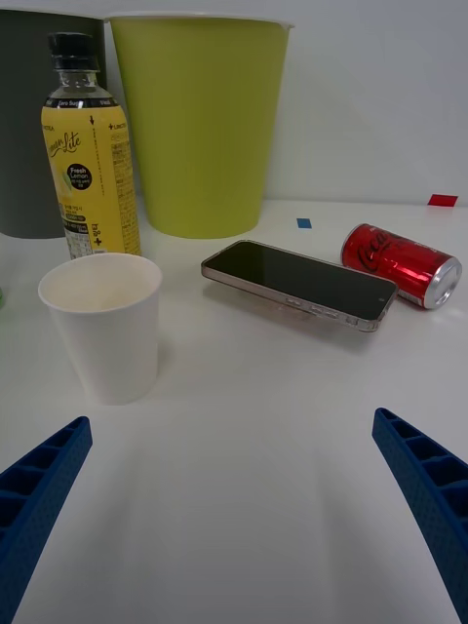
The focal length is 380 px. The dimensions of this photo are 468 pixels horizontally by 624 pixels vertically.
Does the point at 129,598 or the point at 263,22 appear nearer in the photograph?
the point at 129,598

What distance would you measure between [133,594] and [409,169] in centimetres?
64.7

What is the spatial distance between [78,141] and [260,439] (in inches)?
9.60

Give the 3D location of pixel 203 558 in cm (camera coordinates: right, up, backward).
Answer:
(-1.4, -11.7, -18.0)

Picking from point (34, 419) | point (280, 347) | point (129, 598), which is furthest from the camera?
point (280, 347)

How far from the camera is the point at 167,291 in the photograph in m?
0.38

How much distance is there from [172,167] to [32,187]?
160mm

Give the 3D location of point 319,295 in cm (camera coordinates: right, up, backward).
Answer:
(6.9, 1.4, -30.5)

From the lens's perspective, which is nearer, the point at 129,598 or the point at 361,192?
the point at 129,598

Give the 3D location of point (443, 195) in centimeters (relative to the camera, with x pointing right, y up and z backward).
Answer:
(34.7, 19.4, -62.6)

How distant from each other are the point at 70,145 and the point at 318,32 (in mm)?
404

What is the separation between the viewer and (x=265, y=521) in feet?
0.64

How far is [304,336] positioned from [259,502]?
0.503ft

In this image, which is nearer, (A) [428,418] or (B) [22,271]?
(A) [428,418]

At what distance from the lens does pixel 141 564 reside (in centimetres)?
17.7

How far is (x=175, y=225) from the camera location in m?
0.48

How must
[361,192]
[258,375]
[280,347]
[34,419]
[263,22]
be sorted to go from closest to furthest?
[34,419] → [258,375] → [280,347] → [263,22] → [361,192]

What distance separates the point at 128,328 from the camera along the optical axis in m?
0.22

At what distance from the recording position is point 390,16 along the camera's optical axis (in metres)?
0.49

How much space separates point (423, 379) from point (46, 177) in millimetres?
432

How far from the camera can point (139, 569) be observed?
6.89 inches

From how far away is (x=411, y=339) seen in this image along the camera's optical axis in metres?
0.33

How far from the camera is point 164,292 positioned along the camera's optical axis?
379 mm
